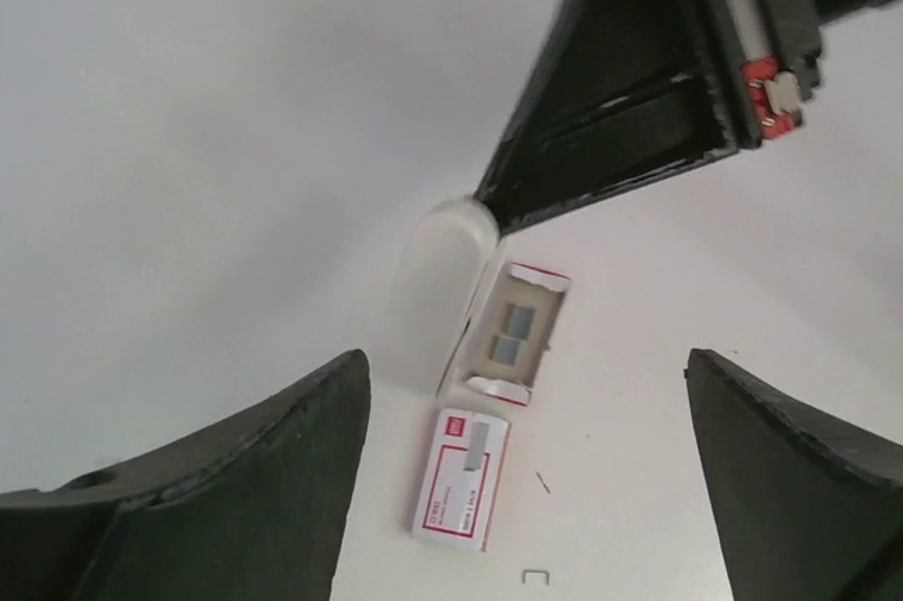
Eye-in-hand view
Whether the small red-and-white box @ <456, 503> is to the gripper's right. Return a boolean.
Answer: False
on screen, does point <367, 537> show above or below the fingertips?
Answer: Below
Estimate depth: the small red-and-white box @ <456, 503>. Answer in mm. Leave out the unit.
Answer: 305
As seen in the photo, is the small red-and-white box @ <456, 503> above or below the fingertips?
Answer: Below
